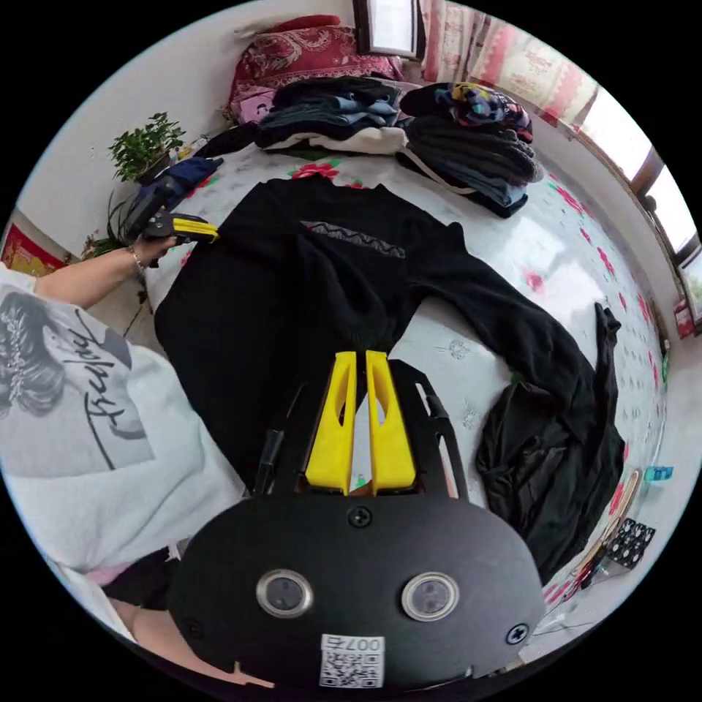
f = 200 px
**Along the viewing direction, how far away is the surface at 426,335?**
Estimated at 14.5 inches.

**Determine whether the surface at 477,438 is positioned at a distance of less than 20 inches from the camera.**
yes

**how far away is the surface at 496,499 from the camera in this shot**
Around 11.2 inches.

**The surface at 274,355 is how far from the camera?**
Maybe 14.0 inches.

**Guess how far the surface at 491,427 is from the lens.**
12.3 inches.

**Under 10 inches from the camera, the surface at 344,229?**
no

